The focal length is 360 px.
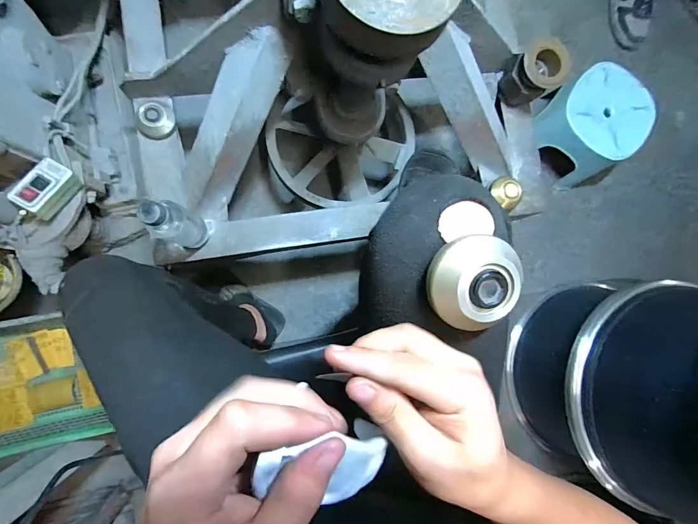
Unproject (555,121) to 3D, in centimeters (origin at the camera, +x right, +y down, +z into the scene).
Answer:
(50.8, -34.4, 87.4)

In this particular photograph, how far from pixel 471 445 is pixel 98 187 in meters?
0.709

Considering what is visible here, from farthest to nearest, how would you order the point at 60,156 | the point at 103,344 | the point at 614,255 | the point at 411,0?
the point at 614,255 → the point at 60,156 → the point at 103,344 → the point at 411,0

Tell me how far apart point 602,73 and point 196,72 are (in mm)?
879

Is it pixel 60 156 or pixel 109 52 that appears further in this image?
pixel 109 52

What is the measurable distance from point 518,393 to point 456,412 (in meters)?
0.878

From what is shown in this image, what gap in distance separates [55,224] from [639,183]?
4.562 ft

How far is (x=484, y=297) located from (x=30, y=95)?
2.314 feet

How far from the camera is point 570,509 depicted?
0.868 ft

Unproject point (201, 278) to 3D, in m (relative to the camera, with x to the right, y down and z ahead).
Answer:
(-0.355, 0.041, 0.858)

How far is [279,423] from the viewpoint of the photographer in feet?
0.493

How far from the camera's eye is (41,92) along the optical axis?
55.9 cm

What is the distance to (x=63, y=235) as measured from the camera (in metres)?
0.599

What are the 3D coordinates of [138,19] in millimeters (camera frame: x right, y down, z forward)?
(-368, -424, 622)

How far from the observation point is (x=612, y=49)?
1034mm

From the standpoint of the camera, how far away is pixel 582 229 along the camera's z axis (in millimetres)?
998

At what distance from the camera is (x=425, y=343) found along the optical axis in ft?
0.732

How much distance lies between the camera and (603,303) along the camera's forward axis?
78.0 cm

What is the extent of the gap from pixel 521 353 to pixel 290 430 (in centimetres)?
95.3

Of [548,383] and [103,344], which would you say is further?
[548,383]

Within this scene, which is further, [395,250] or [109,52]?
[109,52]

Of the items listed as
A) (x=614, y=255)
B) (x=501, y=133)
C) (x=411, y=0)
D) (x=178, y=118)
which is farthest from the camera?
(x=614, y=255)

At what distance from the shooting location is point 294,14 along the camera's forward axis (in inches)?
17.48
